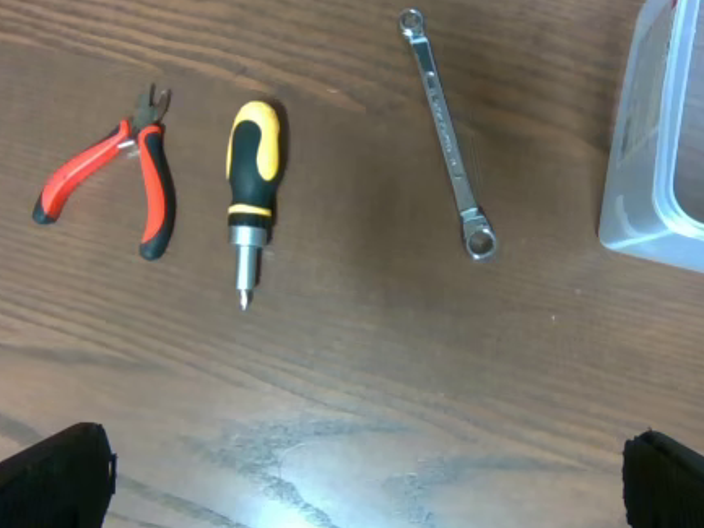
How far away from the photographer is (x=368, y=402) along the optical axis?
0.304 m

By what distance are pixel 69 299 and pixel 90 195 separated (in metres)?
0.065

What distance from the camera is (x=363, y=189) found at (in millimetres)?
324

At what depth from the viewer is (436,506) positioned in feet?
0.960

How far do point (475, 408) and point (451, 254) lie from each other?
3.57 inches

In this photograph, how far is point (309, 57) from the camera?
34.0 cm

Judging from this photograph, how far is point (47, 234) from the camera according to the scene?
1.085ft

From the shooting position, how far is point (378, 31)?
34.0cm

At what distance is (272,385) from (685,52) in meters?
0.266

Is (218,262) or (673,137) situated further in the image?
(218,262)

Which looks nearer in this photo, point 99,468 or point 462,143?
point 99,468

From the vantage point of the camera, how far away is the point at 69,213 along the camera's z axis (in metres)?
0.332

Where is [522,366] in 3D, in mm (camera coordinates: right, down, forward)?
(99, 59, 302)

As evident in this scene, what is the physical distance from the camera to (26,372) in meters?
0.318

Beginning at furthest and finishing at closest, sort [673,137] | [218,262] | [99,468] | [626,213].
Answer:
[218,262]
[626,213]
[673,137]
[99,468]

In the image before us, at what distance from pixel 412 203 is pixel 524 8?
0.489ft

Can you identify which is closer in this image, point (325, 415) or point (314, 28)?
point (325, 415)

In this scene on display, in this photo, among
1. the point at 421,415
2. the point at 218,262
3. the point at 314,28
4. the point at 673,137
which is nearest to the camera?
the point at 673,137

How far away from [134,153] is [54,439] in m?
0.282

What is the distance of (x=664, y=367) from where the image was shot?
0.973 ft

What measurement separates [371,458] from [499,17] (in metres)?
0.285

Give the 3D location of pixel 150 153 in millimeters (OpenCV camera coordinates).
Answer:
(-123, -67, 326)

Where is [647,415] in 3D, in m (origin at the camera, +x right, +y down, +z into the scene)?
(0.169, 0.086, 0.293)
